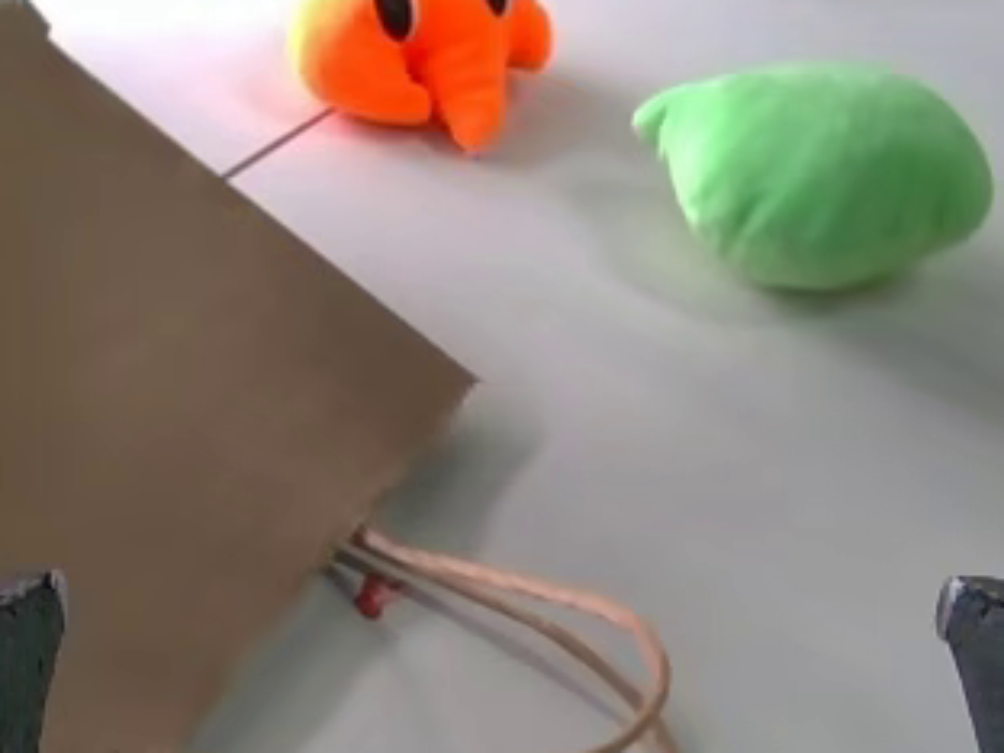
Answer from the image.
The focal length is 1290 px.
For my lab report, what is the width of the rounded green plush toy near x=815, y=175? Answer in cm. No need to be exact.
9 cm.
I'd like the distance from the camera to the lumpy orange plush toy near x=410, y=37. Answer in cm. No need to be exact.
41 cm.
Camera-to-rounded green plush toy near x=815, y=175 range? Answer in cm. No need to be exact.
35 cm.
